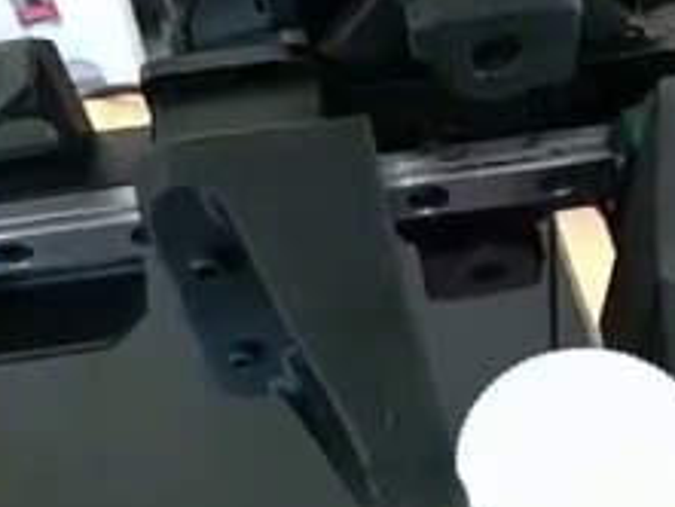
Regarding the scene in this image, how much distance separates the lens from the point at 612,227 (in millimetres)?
163

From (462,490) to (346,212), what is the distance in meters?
0.04

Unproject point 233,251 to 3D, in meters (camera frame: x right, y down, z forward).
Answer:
(-0.013, 0.000, 0.134)

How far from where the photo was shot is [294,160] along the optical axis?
124mm

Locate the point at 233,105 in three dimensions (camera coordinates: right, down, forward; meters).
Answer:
(-0.013, -0.020, 0.138)

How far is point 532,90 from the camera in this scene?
142 millimetres

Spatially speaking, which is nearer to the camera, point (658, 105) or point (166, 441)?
point (658, 105)

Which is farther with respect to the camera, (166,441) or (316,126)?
(166,441)

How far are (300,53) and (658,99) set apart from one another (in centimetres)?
4.9

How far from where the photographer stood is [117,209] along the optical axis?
0.15 metres

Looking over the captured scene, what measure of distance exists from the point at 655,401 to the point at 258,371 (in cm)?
7.3

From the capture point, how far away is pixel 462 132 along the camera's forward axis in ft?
0.48

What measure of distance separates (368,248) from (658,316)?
0.127 ft

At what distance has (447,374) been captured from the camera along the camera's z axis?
551 millimetres

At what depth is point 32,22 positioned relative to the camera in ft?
8.17

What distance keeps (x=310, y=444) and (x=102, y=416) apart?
12.5cm

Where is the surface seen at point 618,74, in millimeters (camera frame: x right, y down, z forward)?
(41, -26, 141)

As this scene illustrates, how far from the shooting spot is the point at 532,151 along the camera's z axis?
0.15m

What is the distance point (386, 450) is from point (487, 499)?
0.073 ft

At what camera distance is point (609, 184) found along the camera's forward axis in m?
0.15
